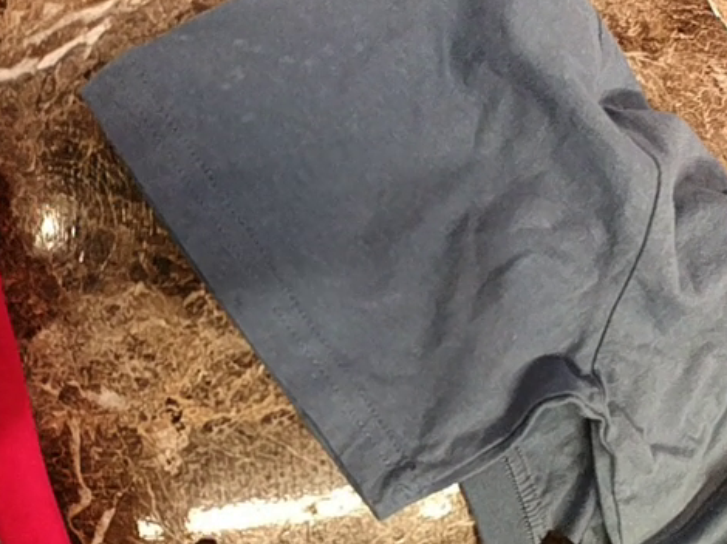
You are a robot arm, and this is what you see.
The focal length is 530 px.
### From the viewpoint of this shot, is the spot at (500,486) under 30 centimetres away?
Yes

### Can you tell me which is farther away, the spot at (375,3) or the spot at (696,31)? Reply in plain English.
Checking the spot at (375,3) against the spot at (696,31), the farther from the camera turns out to be the spot at (696,31).

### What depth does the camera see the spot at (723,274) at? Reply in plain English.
The camera is separated from the spot at (723,274) by 16.7 centimetres.

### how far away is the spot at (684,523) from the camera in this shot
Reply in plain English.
Relative to the camera, the spot at (684,523) sits at a depth of 20.5 centimetres.

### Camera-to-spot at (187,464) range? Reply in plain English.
The range from the camera to the spot at (187,464) is 16.2 centimetres.

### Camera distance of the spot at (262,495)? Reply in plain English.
The spot at (262,495) sits 16.9 centimetres from the camera.

